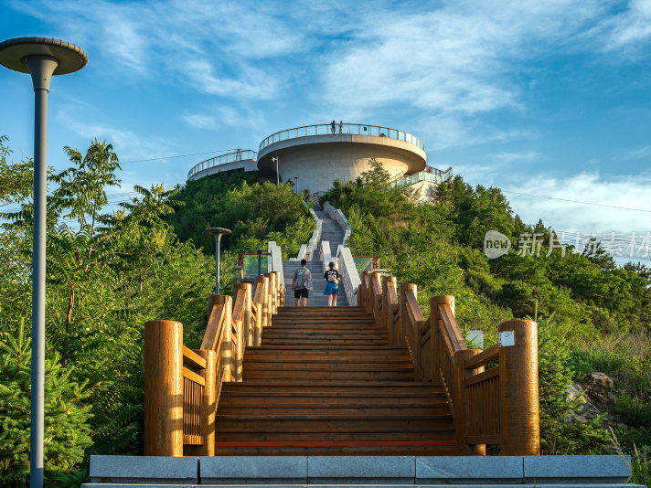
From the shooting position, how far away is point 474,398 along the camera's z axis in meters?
6.29

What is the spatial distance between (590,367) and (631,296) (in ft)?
93.8

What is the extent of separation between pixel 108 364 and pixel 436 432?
3.94 metres

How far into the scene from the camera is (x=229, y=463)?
4374 millimetres

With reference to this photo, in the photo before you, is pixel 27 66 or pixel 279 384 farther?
pixel 279 384

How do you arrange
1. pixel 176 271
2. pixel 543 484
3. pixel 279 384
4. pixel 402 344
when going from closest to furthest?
pixel 543 484
pixel 279 384
pixel 402 344
pixel 176 271

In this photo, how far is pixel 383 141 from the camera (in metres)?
46.9

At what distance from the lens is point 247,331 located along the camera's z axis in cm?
973

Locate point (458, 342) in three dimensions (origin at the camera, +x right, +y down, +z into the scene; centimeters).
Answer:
(146, 108, 703)

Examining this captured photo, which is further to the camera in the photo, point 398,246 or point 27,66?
point 398,246

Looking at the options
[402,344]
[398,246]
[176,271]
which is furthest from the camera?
[398,246]

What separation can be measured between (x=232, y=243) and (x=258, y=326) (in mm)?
28826

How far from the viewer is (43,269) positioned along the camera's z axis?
193 inches

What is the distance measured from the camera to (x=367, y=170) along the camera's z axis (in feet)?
157

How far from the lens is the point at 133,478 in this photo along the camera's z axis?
435cm

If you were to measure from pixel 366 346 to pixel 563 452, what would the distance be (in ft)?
11.5

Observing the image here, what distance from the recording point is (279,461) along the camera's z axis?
14.4 feet

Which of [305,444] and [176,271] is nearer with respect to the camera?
[305,444]

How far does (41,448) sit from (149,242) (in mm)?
4194

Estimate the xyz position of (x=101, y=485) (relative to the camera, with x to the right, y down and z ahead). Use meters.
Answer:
(-1.49, 1.61, 4.24)

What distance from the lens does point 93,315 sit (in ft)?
25.8

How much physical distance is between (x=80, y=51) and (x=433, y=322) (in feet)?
16.4

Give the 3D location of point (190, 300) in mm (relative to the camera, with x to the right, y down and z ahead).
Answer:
(-3002, 1251, 14213)
